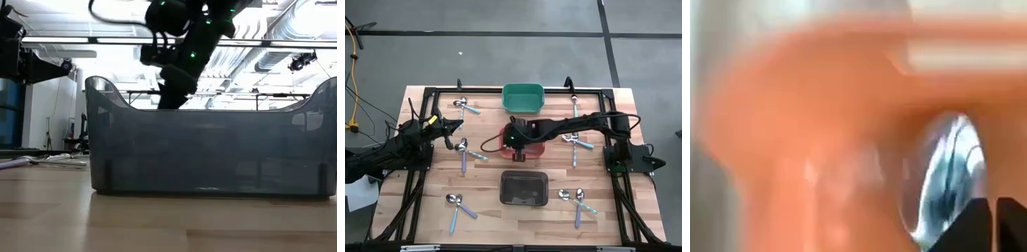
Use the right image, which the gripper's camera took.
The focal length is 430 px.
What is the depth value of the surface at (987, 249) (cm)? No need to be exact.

7 cm.

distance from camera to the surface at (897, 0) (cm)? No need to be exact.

20 cm.

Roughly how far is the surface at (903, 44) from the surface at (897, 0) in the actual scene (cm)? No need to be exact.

8 cm.

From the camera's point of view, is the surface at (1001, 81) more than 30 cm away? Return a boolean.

False

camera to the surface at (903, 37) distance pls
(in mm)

123 mm.

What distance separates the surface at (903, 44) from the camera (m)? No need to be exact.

0.13 m.

